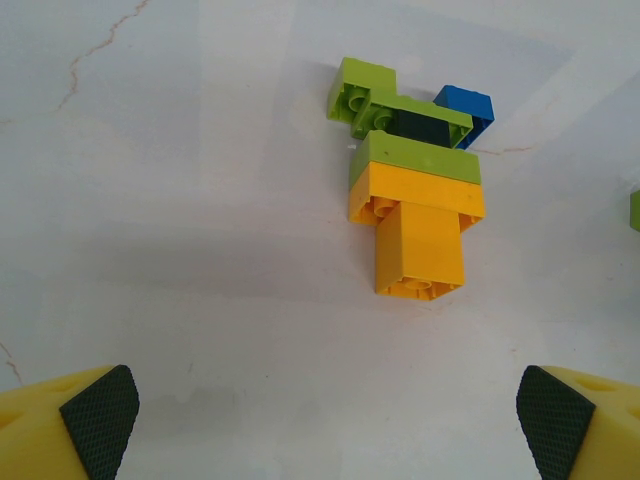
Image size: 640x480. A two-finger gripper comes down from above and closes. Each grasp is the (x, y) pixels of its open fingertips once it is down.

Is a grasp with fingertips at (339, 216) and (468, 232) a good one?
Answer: Yes

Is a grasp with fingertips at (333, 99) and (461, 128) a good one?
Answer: No

